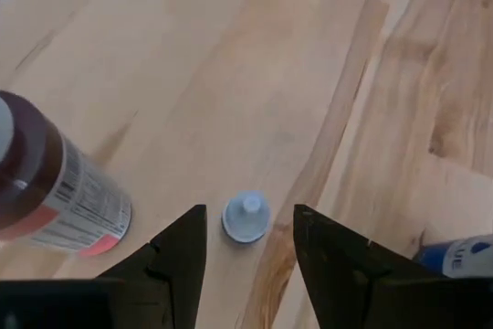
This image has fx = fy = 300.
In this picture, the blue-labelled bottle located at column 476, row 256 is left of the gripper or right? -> Right.
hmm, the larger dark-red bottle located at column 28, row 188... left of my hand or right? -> Left.
